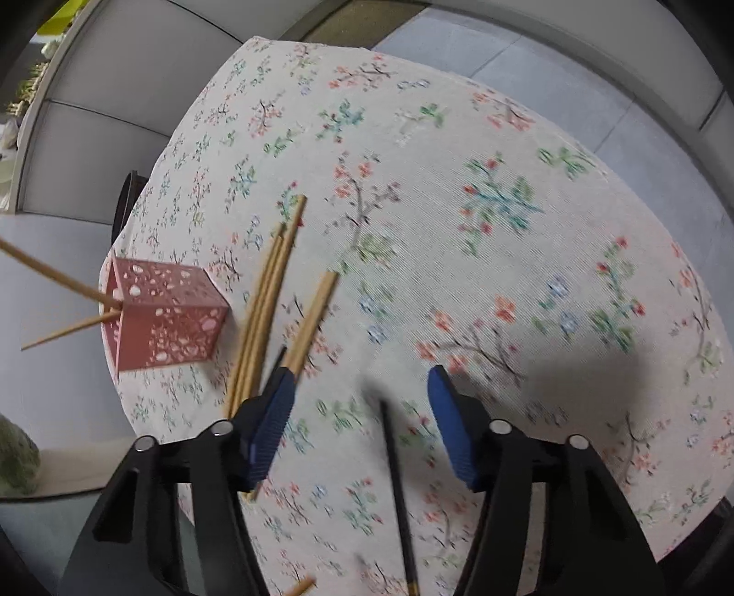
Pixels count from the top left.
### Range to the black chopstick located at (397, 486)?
14.7 centimeters

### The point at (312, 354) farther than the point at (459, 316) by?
4.3 centimeters

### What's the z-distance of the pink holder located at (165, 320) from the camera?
17.3 centimeters

